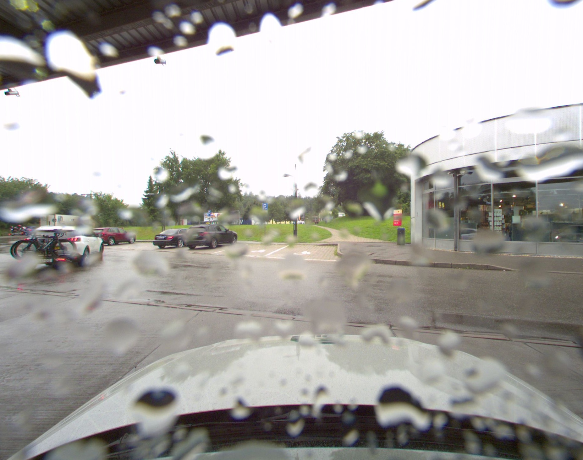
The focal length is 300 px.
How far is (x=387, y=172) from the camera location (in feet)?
144

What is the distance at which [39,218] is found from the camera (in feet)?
215

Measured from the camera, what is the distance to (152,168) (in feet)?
185

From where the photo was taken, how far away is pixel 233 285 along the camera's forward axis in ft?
25.7

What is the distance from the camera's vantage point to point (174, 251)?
64.8ft

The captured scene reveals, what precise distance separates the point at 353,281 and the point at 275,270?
315 centimetres

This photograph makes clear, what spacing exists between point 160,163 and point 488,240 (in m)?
57.4

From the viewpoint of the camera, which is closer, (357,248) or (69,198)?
(357,248)

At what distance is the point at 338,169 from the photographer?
4150 centimetres

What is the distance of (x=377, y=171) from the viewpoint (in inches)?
1606

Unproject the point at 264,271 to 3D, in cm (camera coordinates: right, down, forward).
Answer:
(-83, 131, 989)

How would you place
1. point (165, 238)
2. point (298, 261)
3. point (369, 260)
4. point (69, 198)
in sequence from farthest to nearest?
point (69, 198)
point (165, 238)
point (298, 261)
point (369, 260)

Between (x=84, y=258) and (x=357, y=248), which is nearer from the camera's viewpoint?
(x=84, y=258)

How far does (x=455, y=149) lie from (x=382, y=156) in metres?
29.6

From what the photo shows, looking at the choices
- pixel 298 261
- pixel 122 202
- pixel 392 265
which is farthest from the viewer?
pixel 122 202

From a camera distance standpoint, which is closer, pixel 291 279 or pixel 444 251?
pixel 291 279

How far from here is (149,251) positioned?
784 inches

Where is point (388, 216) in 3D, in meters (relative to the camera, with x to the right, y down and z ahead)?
(12.79, -1.79, 39.03)

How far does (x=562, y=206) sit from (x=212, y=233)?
77.4 ft

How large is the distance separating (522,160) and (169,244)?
21.3 meters

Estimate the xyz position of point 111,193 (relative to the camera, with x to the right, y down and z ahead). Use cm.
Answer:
(-4595, -941, 8153)

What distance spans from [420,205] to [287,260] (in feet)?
28.0

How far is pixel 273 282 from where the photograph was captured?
7908mm
